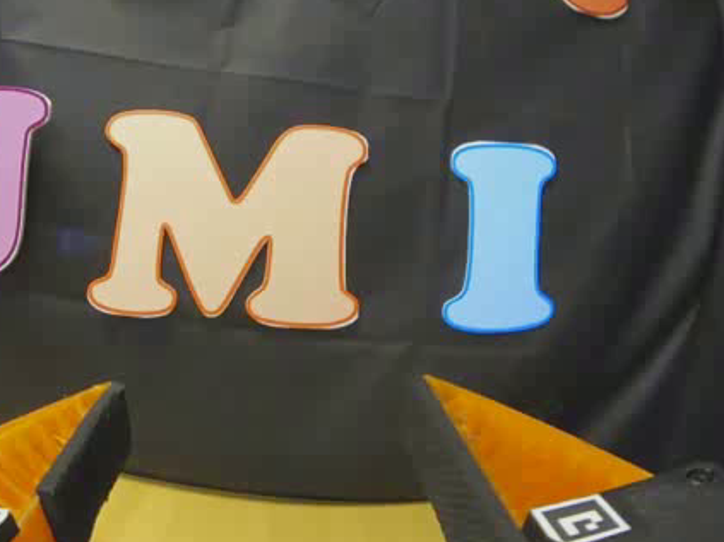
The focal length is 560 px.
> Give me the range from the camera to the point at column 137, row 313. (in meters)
0.667
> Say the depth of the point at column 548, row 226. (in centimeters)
74.7
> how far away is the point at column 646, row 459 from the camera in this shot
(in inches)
27.8
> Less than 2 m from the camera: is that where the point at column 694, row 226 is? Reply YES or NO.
YES
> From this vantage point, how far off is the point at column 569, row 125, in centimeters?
73.9
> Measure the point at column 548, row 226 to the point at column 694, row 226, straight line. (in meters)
0.259
